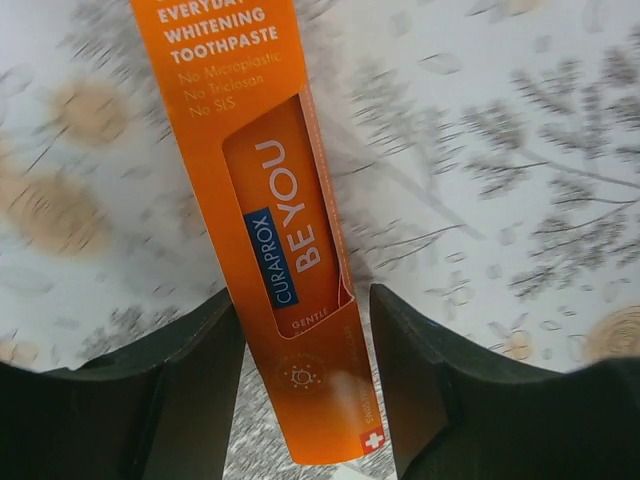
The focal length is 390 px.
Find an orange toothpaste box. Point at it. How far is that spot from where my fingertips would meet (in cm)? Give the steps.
Where the fingertips would meet: pixel (308, 291), depth ≈ 14.9 cm
Orange toothpaste box: pixel (227, 59), depth ≈ 9.2 cm
Ahead = object depth - fingertip depth = 9.2 - 14.9 = -5.7 cm
Right of the fingertips ≈ -1.9 cm
Down from the fingertips ≈ -6.1 cm
Straight-line distance = sqrt(ahead^2 + right^2 + down^2) = sqrt((-5.7)^2 + (-1.9)^2 + (-6.1)^2) = 8.6 cm
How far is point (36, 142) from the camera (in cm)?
12.7
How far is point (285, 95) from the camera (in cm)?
9.8
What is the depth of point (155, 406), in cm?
6.2
